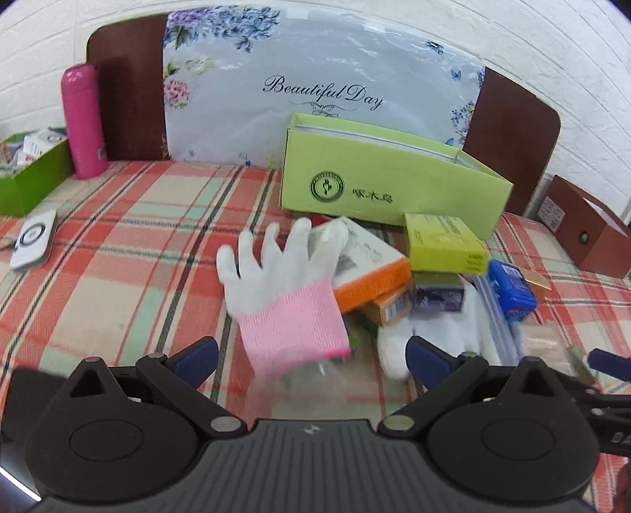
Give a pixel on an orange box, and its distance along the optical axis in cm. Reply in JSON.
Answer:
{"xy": [375, 272], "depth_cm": 20.4}

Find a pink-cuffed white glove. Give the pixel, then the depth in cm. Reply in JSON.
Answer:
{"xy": [288, 292], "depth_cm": 20.6}

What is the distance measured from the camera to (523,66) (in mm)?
313

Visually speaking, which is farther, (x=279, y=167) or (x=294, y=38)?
(x=279, y=167)

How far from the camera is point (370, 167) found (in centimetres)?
28.5

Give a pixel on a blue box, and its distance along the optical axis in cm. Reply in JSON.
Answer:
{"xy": [511, 292], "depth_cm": 22.8}

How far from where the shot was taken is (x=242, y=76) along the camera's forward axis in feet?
1.126

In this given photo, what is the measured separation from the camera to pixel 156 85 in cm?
33.7

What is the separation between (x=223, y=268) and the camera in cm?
25.3

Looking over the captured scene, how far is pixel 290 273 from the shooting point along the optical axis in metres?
0.227

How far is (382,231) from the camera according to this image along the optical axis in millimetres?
333

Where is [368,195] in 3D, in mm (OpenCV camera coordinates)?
(61, -77, 305)

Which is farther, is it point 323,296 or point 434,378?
point 323,296

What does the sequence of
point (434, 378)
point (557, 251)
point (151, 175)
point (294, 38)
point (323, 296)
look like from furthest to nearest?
point (557, 251) → point (151, 175) → point (294, 38) → point (323, 296) → point (434, 378)

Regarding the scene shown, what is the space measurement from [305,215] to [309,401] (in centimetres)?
21.7

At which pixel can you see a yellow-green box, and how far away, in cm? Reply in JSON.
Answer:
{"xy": [446, 241], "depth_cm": 22.1}

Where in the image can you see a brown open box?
(584, 233)

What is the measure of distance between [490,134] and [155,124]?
1.815 ft

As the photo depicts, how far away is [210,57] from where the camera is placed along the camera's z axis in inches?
12.52

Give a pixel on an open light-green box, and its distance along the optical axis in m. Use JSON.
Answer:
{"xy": [394, 178], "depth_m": 0.291}

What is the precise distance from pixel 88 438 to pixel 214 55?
1.448 ft

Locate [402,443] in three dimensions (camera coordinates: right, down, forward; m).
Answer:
(0.020, 0.038, 0.053)

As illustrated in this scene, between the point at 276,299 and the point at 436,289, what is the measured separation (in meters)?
0.114
